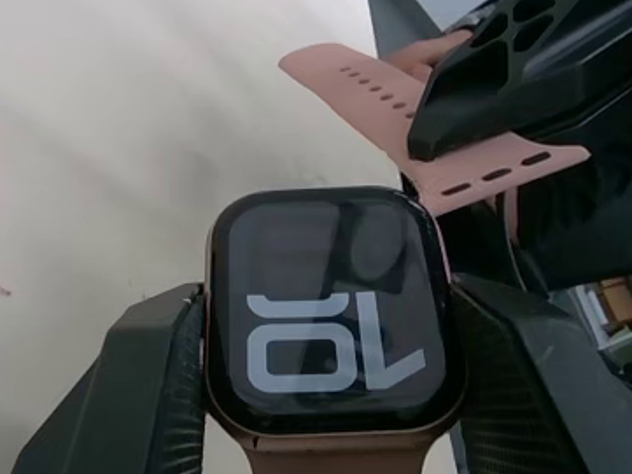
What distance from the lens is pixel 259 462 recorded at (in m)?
0.09

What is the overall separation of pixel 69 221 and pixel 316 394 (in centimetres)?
9.3

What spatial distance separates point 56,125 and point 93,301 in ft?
0.16

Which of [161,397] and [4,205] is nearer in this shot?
[161,397]

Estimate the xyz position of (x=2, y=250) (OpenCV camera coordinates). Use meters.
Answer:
(-0.064, 0.003, 0.137)

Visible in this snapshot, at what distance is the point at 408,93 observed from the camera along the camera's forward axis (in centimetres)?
15.2

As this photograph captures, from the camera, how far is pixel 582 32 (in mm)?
127

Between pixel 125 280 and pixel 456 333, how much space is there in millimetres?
94

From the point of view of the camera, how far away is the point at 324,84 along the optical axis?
19.0 centimetres

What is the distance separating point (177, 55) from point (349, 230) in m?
0.16

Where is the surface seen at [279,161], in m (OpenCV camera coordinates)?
(-0.014, -0.028, 0.256)

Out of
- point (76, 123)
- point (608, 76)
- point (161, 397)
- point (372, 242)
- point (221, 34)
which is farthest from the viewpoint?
point (221, 34)

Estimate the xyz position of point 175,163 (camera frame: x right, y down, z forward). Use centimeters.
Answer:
(-4.2, -2.1, 20.2)

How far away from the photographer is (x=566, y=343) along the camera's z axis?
3.01 inches

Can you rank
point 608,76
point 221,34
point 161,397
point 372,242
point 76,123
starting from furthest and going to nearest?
point 221,34 → point 76,123 → point 608,76 → point 372,242 → point 161,397

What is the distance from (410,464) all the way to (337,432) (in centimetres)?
1.2

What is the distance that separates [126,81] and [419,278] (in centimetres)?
14.1

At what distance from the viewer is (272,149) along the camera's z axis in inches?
10.06

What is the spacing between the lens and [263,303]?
3.65 inches

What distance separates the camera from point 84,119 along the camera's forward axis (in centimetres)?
18.0

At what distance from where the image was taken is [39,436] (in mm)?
65

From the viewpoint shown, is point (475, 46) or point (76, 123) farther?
point (76, 123)
